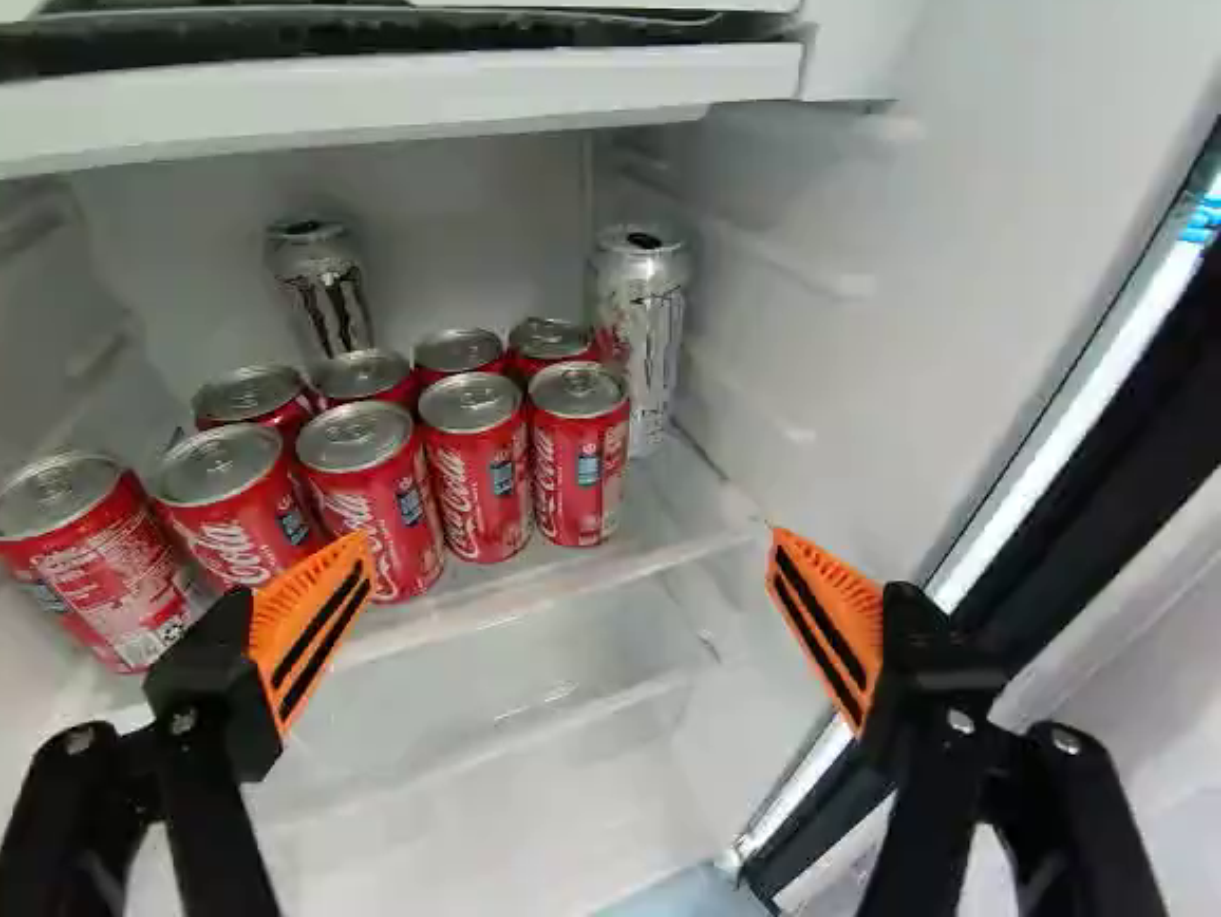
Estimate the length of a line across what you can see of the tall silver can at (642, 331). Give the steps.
True size ≈ 15.4 cm
Endpoints: (642, 229), (642, 455)
Size in the image = 455 − 229 = 226 px
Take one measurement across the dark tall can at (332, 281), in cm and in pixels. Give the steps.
True size ≈ 4.8 cm
Endpoints: (289, 296), (359, 273)
Size in the image = √((359 − 289)² + (296 − 273)²) = 74 px
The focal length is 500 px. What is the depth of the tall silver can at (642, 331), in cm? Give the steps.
Distance from the camera = focal length × true size / size in the image = 500 × 15.4 / 226 = 34.1 cm
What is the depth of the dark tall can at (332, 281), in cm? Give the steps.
Distance from the camera = focal length × true size / size in the image = 500 × 4.8 / 74 = 32.4 cm
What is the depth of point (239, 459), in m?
0.226
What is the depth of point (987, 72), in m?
0.160
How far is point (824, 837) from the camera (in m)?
0.362
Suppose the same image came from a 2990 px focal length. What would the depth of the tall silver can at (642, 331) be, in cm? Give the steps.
Distance from the camera = focal length × true size / size in the image = 2990 × 15.4 / 226 = 203.7 cm
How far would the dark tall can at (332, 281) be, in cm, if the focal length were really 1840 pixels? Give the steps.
Distance from the camera = focal length × true size / size in the image = 1840 × 4.8 / 74 = 119.4 cm
